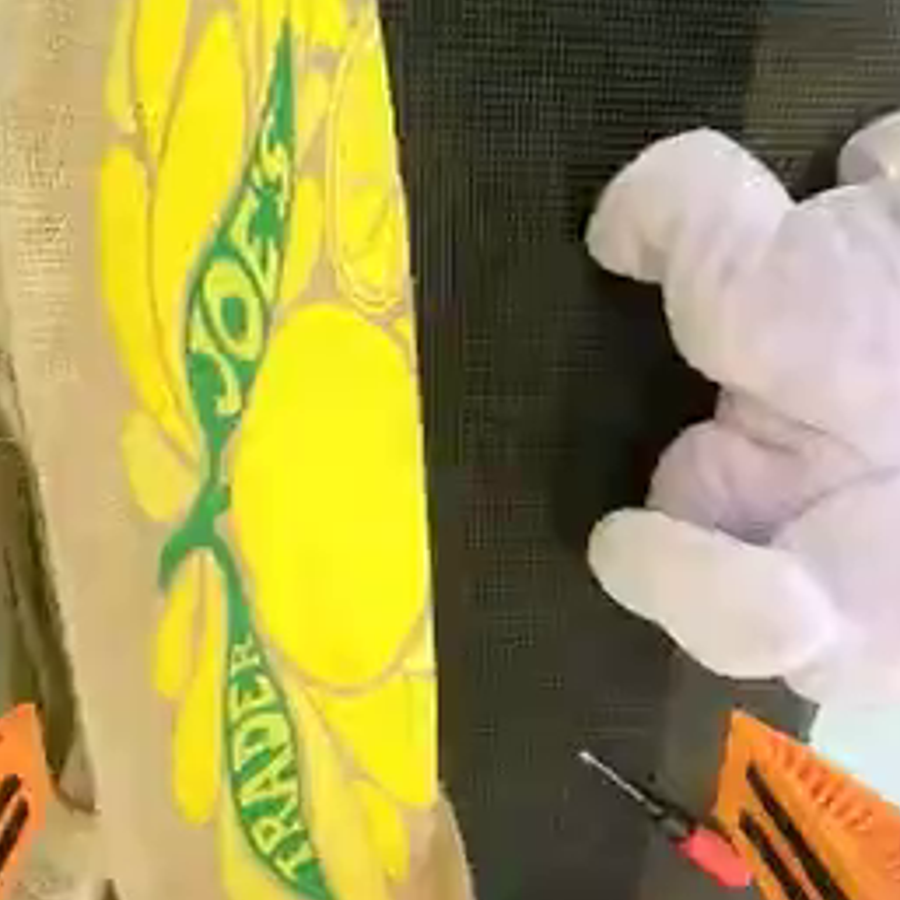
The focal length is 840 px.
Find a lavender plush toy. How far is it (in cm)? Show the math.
Pixel: (838, 537)
Endpoints: (782, 191), (848, 701)
Apparent span = √((848 − 782)² + (701 − 191)²) = 514 px
Physical span ≈ 23.3 cm
Depth = focal length × physical span / apparent span = 840 × 23.3 / 514 = 38.1 cm
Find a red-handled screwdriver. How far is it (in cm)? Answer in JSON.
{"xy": [691, 835], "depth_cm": 59.6}
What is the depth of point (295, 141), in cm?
29.8
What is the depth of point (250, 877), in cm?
27.1
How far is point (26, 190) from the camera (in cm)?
16.3
